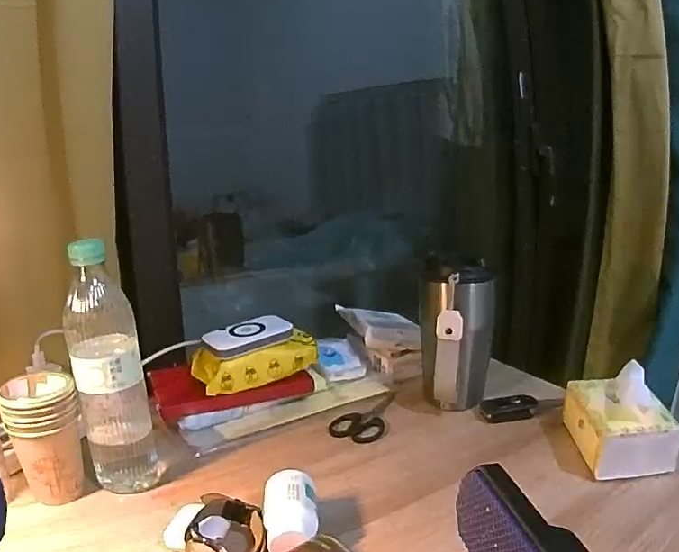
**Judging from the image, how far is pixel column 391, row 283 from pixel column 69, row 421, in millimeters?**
716 mm

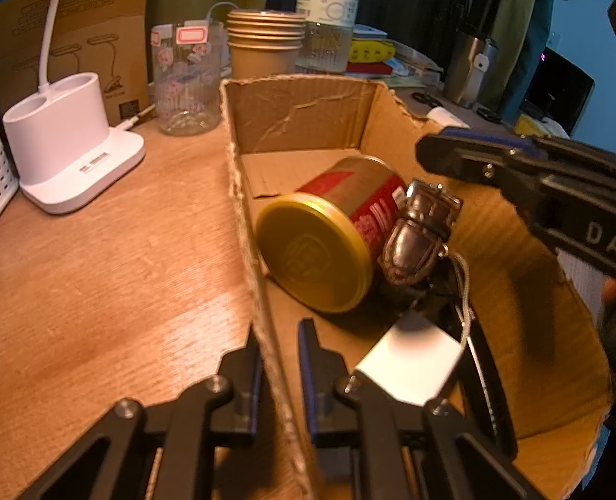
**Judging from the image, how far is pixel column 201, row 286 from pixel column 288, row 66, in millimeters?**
216 mm

